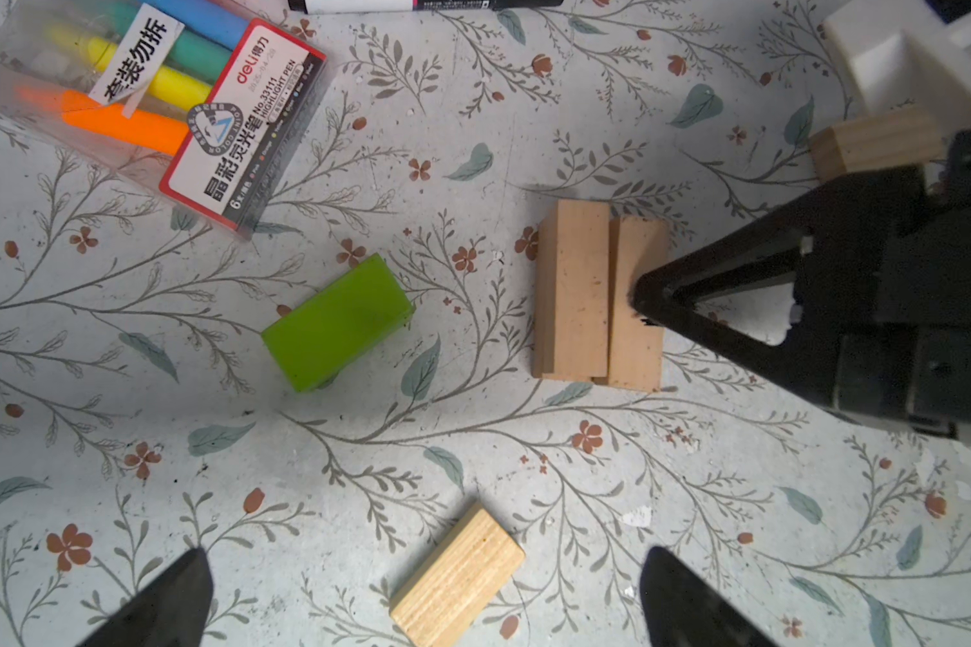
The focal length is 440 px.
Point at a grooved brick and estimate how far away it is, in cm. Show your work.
Position in the image: (458, 582)
Edge pixels: (427, 557), (485, 607)
Apparent span = √((485 − 427)² + (607 − 557)²) = 77 px
Physical span ≈ 3.3 cm
Depth = focal length × physical span / apparent span = 440 × 3.3 / 77 = 18.9 cm
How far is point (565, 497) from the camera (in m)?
0.215
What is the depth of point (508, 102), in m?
0.235
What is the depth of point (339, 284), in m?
0.189
